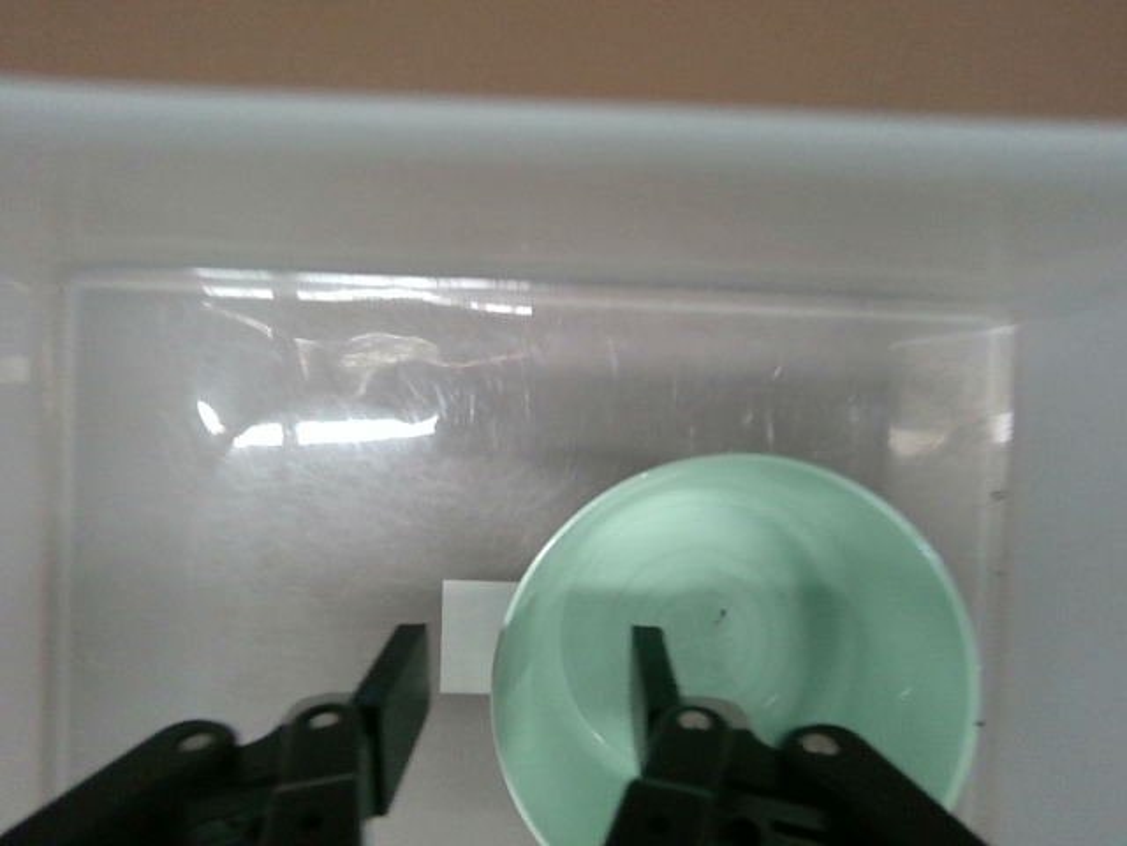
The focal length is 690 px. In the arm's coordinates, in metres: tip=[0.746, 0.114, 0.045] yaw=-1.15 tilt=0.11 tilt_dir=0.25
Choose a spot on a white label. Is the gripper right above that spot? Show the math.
White label: pixel (462, 621)
Where the gripper would land: (531, 649)
Gap right in the image ≈ -0.022 m
Gap up in the image ≈ 0.005 m
Image right, in the arm's axes = (cos(yaw), sin(yaw)) = (cos(-1.15), sin(-1.15)) = (0.408, -0.913)
Image up, in the arm's axes = (-sin(yaw), cos(yaw)) = (0.913, 0.408)
Move = gap right * image right + gap up * image up = -0.022 * (0.408, -0.913) + 0.005 * (0.913, 0.408) = (-0.004, 0.022) m
Target = tip + move = (0.746, 0.114) + (-0.004, 0.022) = (0.742, 0.136) m
Length of the move = sqrt((-0.004)^2 + 0.022^2) = 0.022 m
Lined up (within 0.02 m)? 0.022 >= 0.02, so no
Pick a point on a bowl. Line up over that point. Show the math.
Bowl: pixel (775, 635)
Where the gripper would land: (531, 649)
Gap right in the image ≈ 0.075 m
Gap up in the image ≈ -0.002 m
Image right, in the arm's axes = (cos(yaw), sin(yaw)) = (cos(-1.15), sin(-1.15)) = (0.408, -0.913)
Image up, in the arm's axes = (-sin(yaw), cos(yaw)) = (0.913, 0.408)
Move = gap right * image right + gap up * image up = 0.075 * (0.408, -0.913) + (-0.002) * (0.913, 0.408) = (0.029, -0.069) m
Target = tip + move = (0.746, 0.114) + (0.029, -0.069) = (0.775, 0.045) m
Length of the move = sqrt(0.029^2 + (-0.069)^2) = 0.075 m
Lined up to begin with (within 0.02 m)? 0.075 >= 0.02, so no
